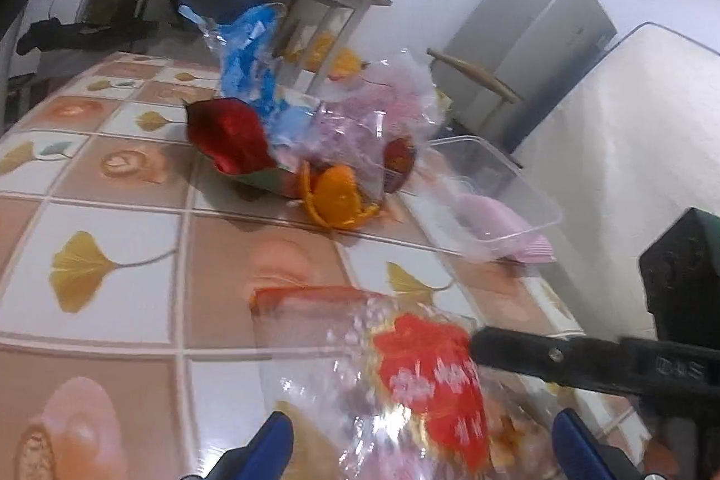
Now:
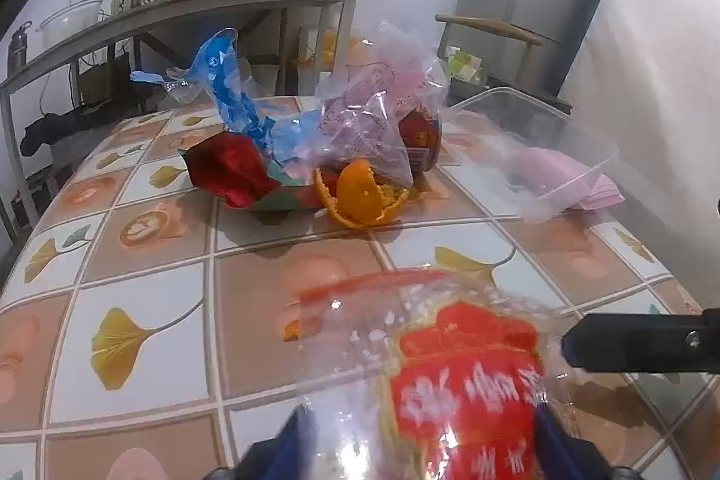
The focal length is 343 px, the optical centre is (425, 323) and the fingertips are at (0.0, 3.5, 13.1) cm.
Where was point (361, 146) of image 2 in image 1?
[349, 153]
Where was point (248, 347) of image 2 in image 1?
[213, 305]
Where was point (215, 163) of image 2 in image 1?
[212, 125]
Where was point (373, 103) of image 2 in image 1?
[371, 119]
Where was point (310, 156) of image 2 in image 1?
[299, 148]
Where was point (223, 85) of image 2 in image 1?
[253, 54]
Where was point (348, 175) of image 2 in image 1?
[331, 176]
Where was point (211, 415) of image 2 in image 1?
[169, 360]
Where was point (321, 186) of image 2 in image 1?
[305, 179]
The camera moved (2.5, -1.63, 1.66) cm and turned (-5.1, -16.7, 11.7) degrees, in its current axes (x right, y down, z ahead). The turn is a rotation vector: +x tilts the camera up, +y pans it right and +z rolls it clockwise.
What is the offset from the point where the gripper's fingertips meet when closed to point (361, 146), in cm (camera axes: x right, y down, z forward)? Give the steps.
Same point in image 1: (349, 153)
Lens distortion: too large to triangulate
Depth ≈ 19.7 cm
Right of the camera ≈ -4.1 cm
Down from the camera ≈ -11.4 cm
Offset = (right, down, depth) − fingertips = (-4.1, -11.4, 19.7) − (0.0, 3.5, 13.1) = (-4.1, -14.9, 6.6) cm
Between the fingers? no
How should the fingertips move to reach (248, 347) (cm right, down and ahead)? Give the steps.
Same point in image 1: (213, 305)
Lens distortion: too large to triangulate
Depth ≈ 14.0 cm
Right of the camera ≈ -8.0 cm
Down from the camera ≈ 1.1 cm
Offset = (right, down, depth) − fingertips = (-8.0, 1.1, 14.0) − (0.0, 3.5, 13.1) = (-8.0, -2.4, 0.9) cm
Between the fingers? no
